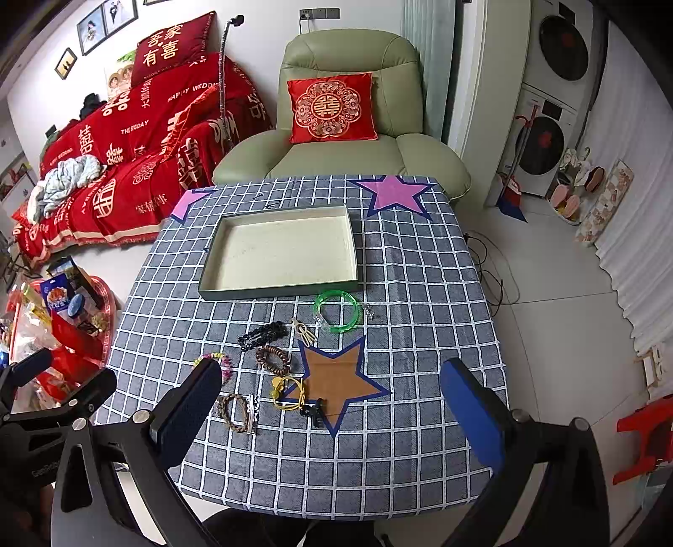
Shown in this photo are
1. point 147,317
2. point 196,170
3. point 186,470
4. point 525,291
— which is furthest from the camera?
point 525,291

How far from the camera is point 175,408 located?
0.07m

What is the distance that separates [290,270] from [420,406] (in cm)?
32.9

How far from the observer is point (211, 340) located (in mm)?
408

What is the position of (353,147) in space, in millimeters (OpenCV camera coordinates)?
(99, -586, 974)

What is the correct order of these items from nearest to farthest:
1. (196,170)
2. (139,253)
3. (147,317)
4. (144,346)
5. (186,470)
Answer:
(186,470)
(144,346)
(147,317)
(196,170)
(139,253)

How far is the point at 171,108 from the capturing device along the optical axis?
3.752 feet

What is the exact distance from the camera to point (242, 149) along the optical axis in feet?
3.07

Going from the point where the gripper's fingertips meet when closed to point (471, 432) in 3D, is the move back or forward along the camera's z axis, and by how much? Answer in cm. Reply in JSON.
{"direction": "back", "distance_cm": 5.3}

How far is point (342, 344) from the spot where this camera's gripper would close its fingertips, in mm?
277

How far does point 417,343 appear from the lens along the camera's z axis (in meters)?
0.39

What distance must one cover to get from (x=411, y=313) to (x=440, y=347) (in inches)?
3.08

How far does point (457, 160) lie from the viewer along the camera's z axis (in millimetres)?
801

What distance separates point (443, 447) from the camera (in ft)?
0.97

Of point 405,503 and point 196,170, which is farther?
point 196,170

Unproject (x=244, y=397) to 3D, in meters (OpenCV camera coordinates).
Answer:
(-0.130, 0.166, 0.352)

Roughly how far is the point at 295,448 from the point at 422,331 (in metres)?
0.27

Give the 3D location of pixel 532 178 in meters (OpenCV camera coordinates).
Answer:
(1.517, -0.818, 1.365)

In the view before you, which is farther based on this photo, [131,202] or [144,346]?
[131,202]

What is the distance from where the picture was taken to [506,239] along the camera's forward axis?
1270 mm

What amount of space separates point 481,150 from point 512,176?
42.6cm

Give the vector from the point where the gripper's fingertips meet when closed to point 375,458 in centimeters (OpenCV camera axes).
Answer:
(6.2, 19.9, 16.8)

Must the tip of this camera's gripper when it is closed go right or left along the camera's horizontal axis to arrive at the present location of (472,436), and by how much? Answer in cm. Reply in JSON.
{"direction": "right", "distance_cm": 5.3}

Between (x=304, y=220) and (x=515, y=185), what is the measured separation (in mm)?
1482

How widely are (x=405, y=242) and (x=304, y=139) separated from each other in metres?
0.84

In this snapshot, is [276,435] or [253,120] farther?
[253,120]

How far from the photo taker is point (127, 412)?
324mm
